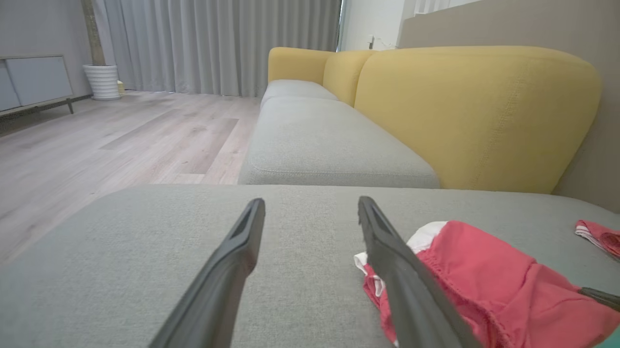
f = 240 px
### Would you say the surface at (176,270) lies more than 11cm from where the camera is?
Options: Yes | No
Yes

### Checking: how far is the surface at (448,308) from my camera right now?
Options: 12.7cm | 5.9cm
5.9cm

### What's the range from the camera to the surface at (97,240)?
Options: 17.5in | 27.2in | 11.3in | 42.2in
11.3in

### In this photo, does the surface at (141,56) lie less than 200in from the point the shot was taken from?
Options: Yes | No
Yes

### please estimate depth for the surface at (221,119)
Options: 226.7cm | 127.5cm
226.7cm

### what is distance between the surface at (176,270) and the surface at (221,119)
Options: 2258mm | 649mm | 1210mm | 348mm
2258mm

